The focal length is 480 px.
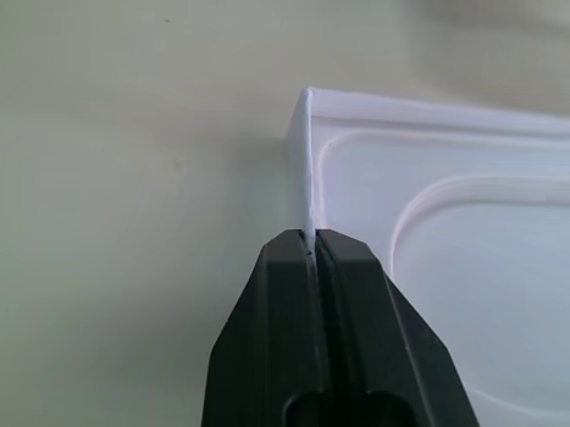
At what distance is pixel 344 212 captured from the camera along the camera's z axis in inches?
4.44

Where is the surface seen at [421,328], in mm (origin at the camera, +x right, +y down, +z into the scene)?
(19, 16, 68)

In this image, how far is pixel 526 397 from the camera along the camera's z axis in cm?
10.0

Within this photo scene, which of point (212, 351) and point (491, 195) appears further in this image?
point (491, 195)

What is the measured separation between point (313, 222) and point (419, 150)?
36 millimetres

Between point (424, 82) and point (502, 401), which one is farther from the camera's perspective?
point (424, 82)

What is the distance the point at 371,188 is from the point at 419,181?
1.2cm

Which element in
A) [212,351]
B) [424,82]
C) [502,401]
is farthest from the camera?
[424,82]

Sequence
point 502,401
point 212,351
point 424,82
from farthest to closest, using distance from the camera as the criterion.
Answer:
point 424,82 → point 502,401 → point 212,351

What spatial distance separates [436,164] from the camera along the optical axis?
12.0 centimetres

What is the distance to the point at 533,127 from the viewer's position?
0.13 m

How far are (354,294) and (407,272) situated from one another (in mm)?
45

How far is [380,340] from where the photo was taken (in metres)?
0.06

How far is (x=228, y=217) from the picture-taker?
0.384 ft

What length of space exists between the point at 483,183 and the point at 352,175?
0.111ft

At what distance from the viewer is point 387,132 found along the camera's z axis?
0.12 meters

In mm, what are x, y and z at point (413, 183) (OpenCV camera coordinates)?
(31, -7, 117)

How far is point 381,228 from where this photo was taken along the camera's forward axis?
11.2 centimetres

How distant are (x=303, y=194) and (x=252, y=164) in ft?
0.07

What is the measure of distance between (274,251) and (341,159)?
0.150 ft

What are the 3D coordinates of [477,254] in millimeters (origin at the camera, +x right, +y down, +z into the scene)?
(46, 10, 116)

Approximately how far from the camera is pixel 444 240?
0.379ft

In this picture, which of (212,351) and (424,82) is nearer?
(212,351)
